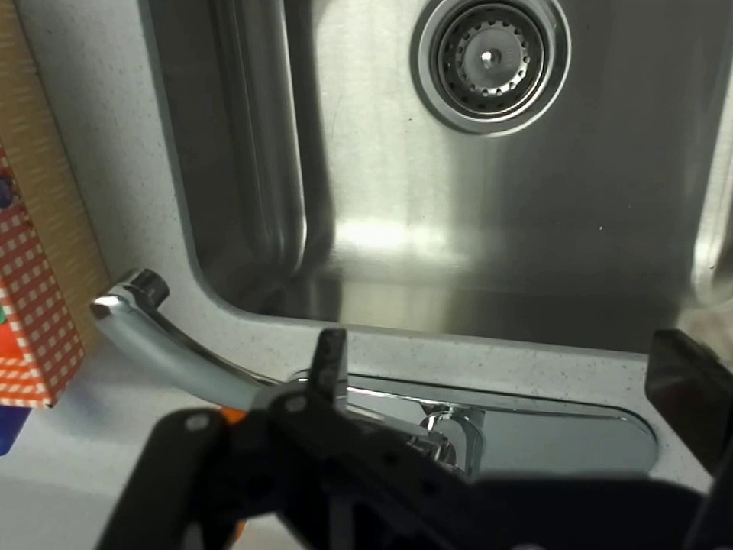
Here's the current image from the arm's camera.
Relative to the camera, pixel column 517, row 355 sits at a depth of 35.3 centimeters.
Relative to the camera, pixel column 282, row 360 sits at a depth of 40.7 centimeters.
Relative to the camera, pixel column 124, row 331 sits at a depth of 23.3 centimeters.
Relative to the camera, pixel column 447, row 174 sits at a depth of 47.3 centimeters.
Relative to the camera, pixel column 524, row 461 sits at a depth of 37.6 centimeters.
Relative to the camera, pixel column 367, row 24 sits at a depth of 44.6 centimeters.
Along the camera's viewing axis, pixel column 79, row 324 is 37.3 centimeters out.
The distance of pixel column 79, row 324 from pixel column 367, row 24 is about 30.7 centimeters.
